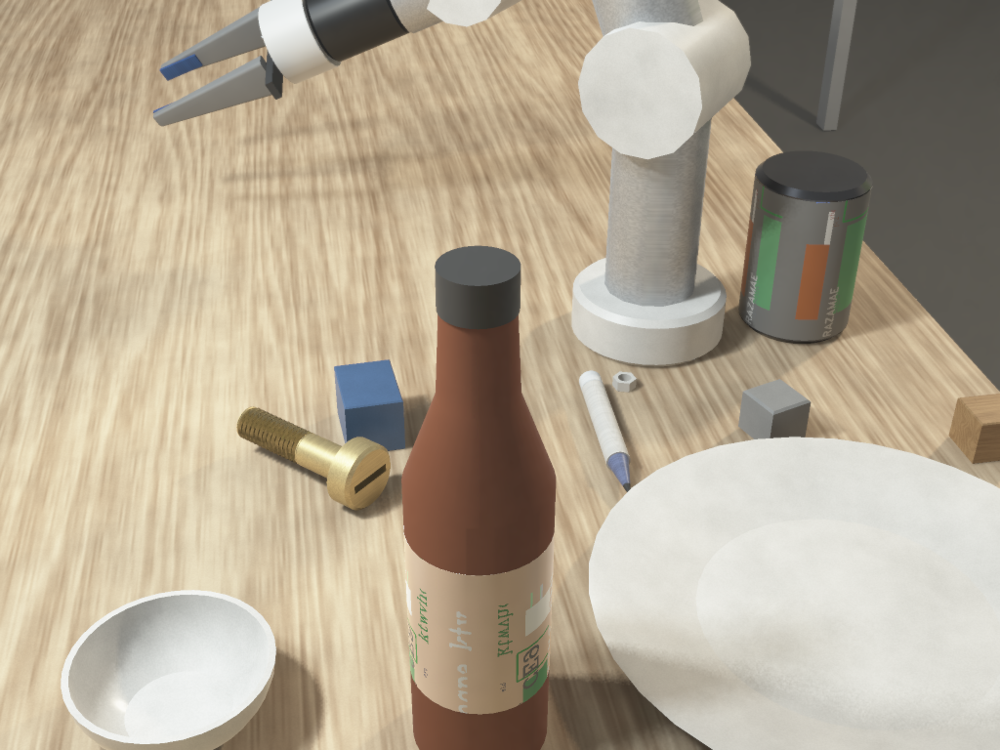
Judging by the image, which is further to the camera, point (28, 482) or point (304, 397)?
point (304, 397)

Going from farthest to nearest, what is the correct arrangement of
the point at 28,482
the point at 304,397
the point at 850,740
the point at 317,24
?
the point at 317,24, the point at 304,397, the point at 28,482, the point at 850,740

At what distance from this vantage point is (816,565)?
64.7 cm

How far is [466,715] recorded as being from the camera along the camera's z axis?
517 mm

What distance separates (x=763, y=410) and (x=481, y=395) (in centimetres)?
32.4

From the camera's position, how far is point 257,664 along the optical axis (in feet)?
1.87

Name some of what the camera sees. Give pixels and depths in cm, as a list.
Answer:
- bottle (479, 524): 46.2 cm
- block (370, 403): 71.6 cm

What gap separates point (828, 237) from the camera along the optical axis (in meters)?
0.79

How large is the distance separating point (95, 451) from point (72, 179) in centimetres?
40.6

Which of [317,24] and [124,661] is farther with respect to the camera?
[317,24]

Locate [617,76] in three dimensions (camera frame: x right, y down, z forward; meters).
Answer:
(0.068, -0.172, 0.728)

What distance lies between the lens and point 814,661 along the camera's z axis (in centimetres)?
59.1

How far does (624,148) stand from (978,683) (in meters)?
0.35

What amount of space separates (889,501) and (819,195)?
20.5 cm

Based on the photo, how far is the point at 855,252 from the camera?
0.81 meters

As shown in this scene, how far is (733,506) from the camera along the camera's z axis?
680mm

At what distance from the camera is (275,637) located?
0.61 meters

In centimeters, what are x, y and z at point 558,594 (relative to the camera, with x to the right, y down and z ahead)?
(2.9, 11.0, 63.4)
